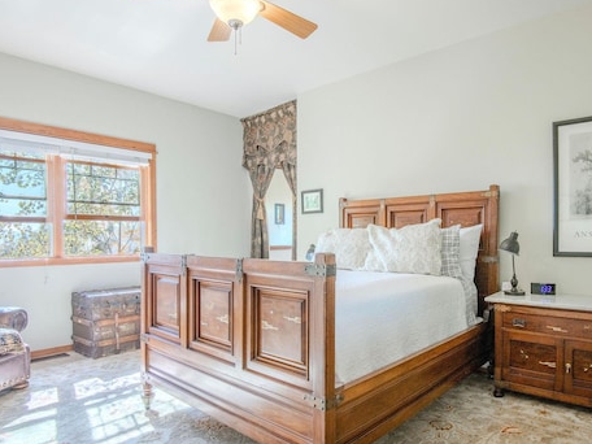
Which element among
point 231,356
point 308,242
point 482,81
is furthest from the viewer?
point 308,242

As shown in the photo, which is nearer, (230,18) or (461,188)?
(230,18)

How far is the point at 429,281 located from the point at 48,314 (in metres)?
3.80

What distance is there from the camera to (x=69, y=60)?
408cm

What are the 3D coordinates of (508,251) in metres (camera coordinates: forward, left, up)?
(2.91, -1.65, -0.23)

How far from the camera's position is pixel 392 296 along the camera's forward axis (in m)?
2.19

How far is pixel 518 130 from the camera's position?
123 inches

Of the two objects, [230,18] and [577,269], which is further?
[577,269]

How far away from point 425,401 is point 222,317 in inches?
52.3

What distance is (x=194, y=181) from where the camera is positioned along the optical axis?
541 centimetres

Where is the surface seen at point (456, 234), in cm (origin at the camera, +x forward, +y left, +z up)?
(310, -132, -10)

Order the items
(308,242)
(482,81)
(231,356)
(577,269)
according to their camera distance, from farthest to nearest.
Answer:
(308,242)
(482,81)
(577,269)
(231,356)

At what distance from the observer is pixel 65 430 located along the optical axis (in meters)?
2.48

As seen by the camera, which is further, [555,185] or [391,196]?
[391,196]

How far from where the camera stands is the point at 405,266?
3062 mm

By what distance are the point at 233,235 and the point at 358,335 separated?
4.12 metres

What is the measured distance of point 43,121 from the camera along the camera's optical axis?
4.20 metres

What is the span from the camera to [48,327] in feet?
13.7

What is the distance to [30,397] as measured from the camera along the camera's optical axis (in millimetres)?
3022

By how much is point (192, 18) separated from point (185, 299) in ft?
7.31

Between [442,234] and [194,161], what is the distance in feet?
11.7

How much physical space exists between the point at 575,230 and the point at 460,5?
1923 mm

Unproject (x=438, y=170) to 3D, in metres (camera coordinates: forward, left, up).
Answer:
(3.63, -1.37, 0.49)
